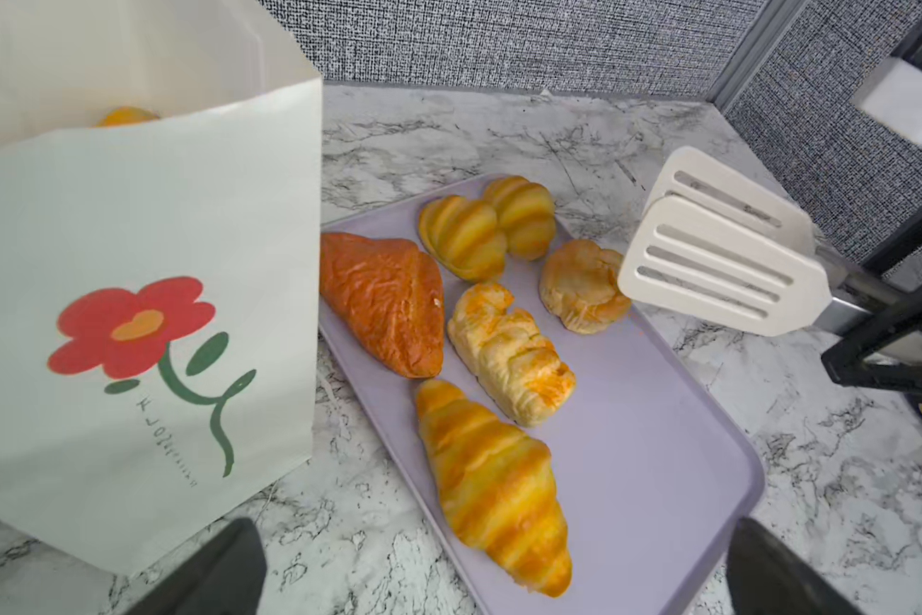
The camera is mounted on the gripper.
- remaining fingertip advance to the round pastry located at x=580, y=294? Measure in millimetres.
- 299 millimetres ahead.
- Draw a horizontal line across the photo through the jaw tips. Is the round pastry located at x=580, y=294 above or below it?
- The round pastry located at x=580, y=294 appears above the jaw tips in the photo.
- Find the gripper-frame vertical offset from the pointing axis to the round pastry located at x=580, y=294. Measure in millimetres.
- Go 111 millimetres down.
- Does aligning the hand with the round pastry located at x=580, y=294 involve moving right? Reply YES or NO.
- YES
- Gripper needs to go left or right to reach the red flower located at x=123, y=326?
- Confirmed: left.
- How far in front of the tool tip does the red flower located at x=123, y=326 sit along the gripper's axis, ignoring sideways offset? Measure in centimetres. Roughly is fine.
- Approximately 5 centimetres.
